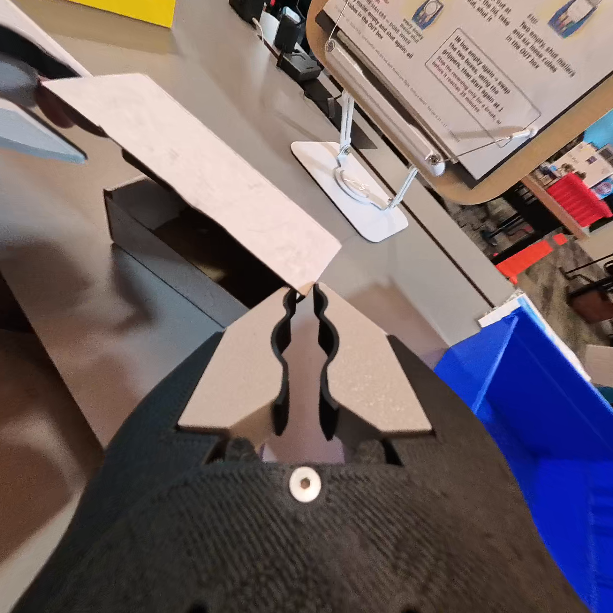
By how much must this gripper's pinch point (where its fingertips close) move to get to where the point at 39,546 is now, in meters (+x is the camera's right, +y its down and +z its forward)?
(-0.191, 0.186, 0.032)

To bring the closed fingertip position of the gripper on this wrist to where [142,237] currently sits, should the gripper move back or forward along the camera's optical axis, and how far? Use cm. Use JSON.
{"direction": "forward", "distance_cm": 3.8}

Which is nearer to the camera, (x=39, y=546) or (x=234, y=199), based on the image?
(x=234, y=199)

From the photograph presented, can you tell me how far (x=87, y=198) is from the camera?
228mm

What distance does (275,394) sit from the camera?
72mm

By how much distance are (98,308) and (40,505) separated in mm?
150

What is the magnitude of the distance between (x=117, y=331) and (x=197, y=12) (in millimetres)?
681

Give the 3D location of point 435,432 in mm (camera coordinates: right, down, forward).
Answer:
(32, 31, 63)

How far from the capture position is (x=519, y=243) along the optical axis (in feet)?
5.531

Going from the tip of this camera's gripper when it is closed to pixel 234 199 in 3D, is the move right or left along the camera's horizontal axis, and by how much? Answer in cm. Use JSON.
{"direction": "left", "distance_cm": 3.8}

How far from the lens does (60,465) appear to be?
0.657ft

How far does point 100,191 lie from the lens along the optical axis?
0.236m

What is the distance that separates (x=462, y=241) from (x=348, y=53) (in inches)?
17.95

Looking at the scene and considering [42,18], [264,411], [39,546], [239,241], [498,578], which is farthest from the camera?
[42,18]

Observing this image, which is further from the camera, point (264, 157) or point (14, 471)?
point (264, 157)

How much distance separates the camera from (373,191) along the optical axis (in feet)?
1.608

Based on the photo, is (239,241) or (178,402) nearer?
(178,402)

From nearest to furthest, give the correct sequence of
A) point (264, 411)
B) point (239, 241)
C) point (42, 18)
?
point (264, 411)
point (239, 241)
point (42, 18)

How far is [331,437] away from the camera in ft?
0.734

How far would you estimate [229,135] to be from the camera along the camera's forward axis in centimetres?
37.0

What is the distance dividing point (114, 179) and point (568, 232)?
6.637 ft

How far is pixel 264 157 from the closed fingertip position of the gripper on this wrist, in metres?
0.318

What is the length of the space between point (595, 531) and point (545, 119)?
410mm

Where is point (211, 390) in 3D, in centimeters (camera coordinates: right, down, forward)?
(-2.7, 2.4, 7.3)

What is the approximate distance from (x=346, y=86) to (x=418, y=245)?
27.8cm

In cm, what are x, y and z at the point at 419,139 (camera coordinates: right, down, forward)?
(12.8, -19.0, 29.1)

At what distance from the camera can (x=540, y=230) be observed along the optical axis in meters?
1.491
